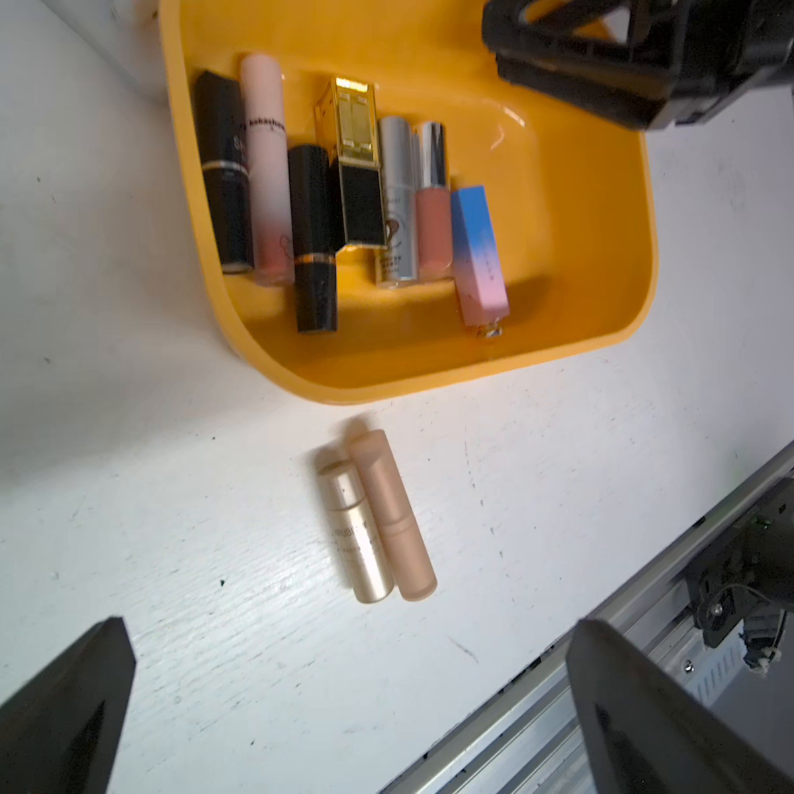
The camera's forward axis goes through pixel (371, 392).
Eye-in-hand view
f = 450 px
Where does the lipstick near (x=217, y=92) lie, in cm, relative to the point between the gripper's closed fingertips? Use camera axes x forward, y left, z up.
(9.1, 6.2, 16.7)

